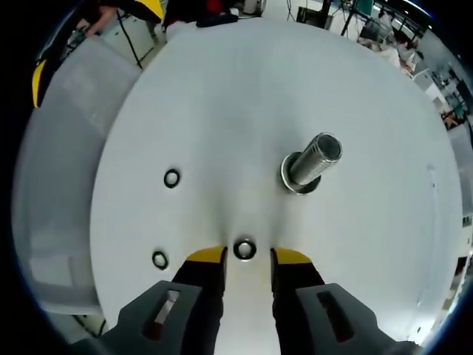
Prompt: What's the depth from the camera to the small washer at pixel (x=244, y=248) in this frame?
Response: About 12.2 centimeters.

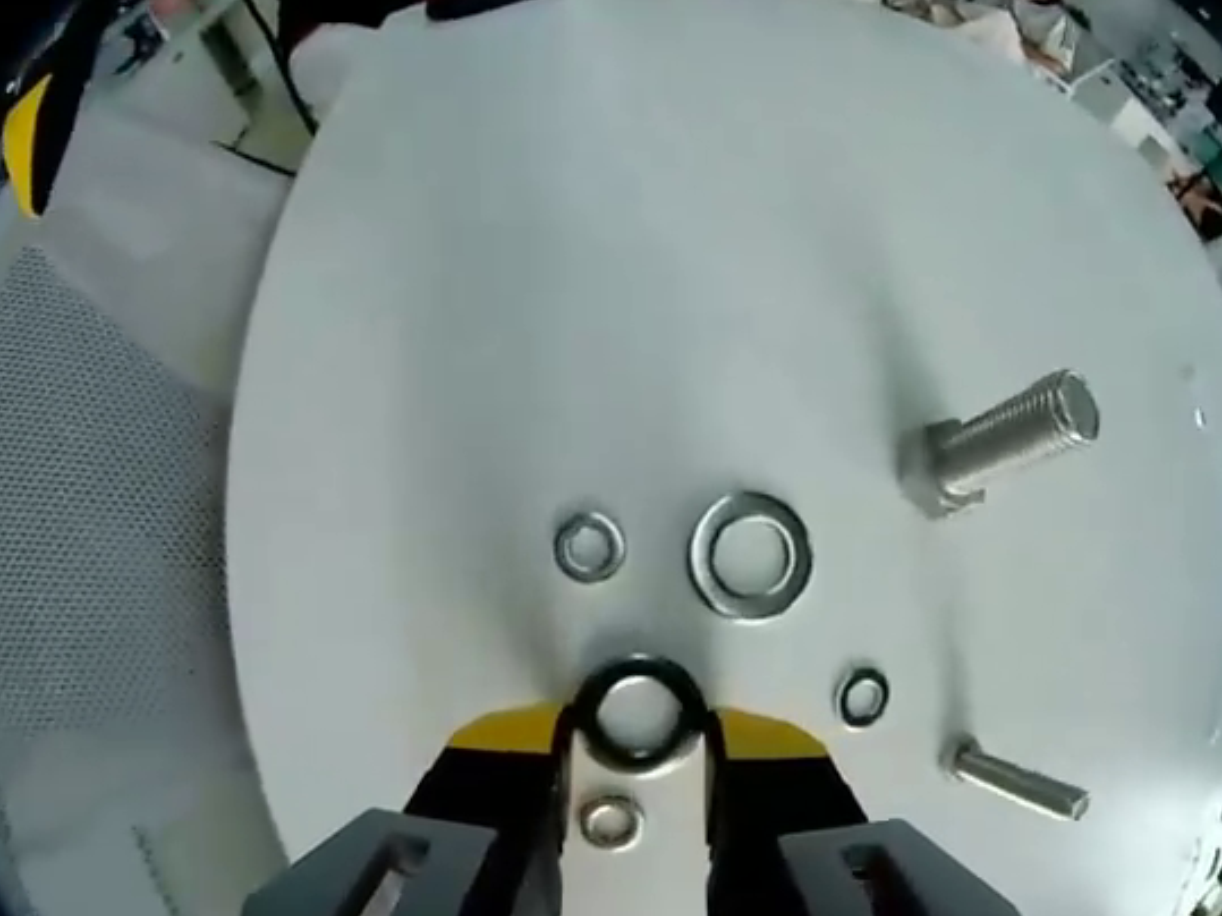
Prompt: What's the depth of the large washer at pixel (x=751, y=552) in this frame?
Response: About 12.5 centimeters.

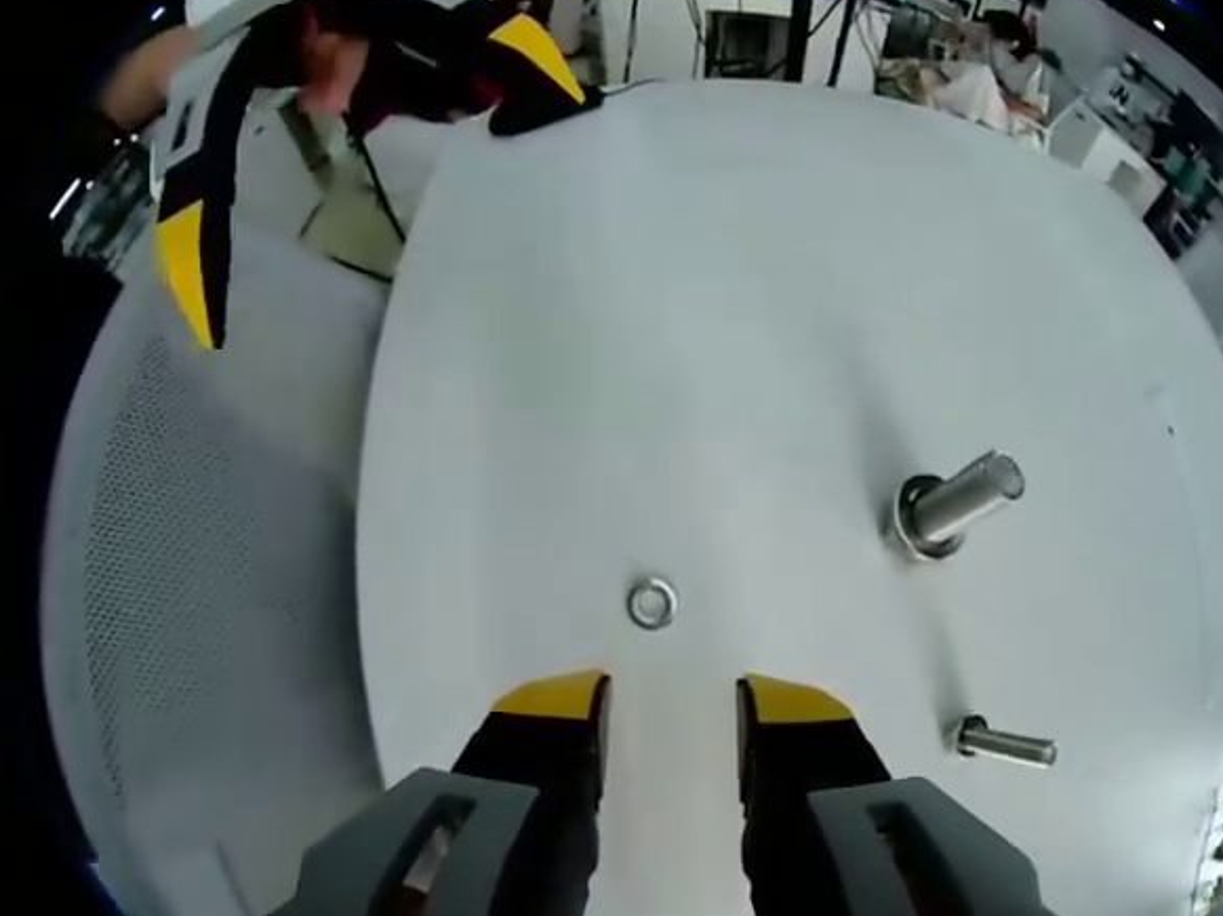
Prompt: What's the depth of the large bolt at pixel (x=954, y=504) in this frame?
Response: About 12.2 centimeters.

